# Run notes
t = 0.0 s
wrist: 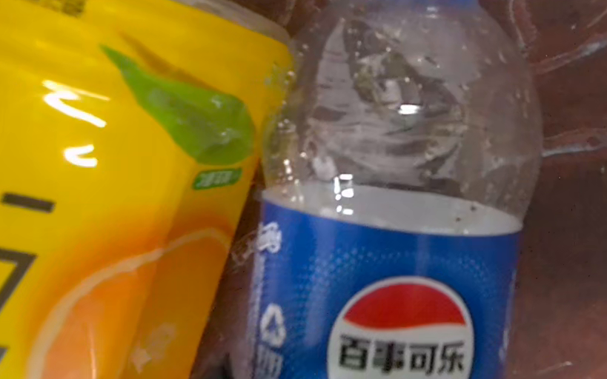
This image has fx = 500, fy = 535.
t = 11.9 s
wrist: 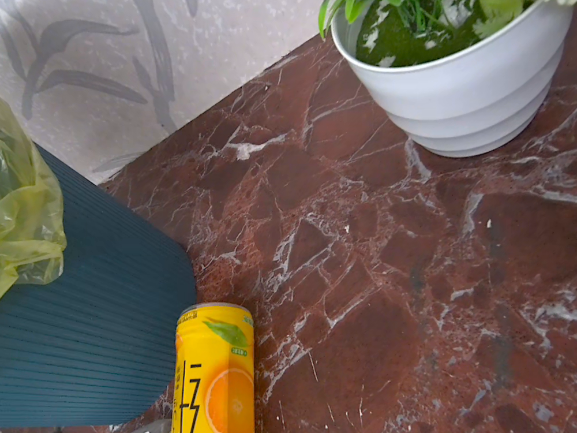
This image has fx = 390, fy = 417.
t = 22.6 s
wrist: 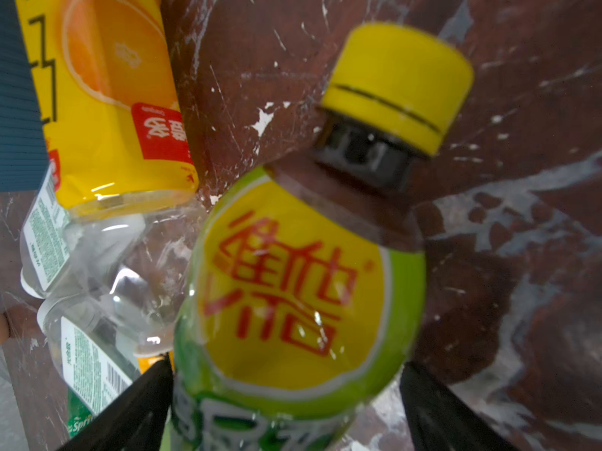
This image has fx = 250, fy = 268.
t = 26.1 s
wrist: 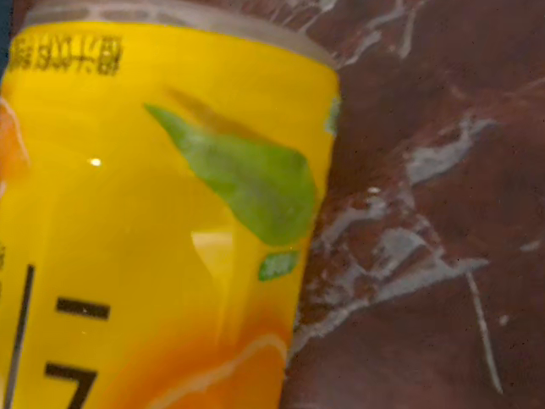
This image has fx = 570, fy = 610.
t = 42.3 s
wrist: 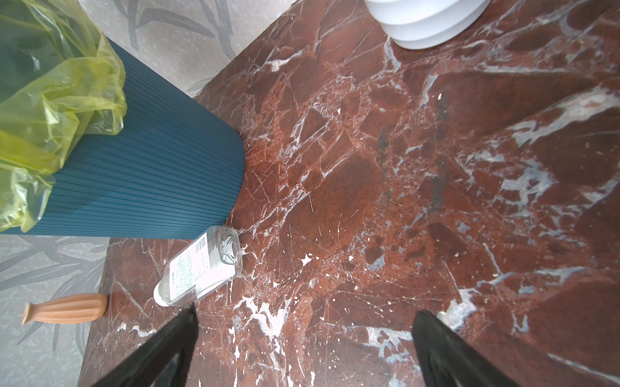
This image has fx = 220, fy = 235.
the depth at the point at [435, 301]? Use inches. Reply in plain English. 6.4 inches.
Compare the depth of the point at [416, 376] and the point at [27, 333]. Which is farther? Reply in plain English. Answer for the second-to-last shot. the point at [416, 376]
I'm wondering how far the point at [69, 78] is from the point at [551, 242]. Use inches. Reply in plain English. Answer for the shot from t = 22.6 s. They're about 7.1 inches apart.
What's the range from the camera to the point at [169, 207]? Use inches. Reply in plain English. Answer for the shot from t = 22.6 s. Depth: 4.7 inches.
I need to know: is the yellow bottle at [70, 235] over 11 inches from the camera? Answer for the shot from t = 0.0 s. No
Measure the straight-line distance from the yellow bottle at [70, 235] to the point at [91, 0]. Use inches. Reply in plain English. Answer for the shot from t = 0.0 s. Roughly 1.6 inches.
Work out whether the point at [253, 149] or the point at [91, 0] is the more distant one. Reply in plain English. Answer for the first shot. The point at [253, 149] is more distant.
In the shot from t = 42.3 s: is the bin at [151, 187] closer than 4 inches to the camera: No
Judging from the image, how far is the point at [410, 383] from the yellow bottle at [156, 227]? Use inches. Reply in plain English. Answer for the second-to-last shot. Looks like 2.8 inches.
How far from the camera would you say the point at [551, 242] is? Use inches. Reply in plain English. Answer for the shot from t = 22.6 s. Approximately 3.2 inches.
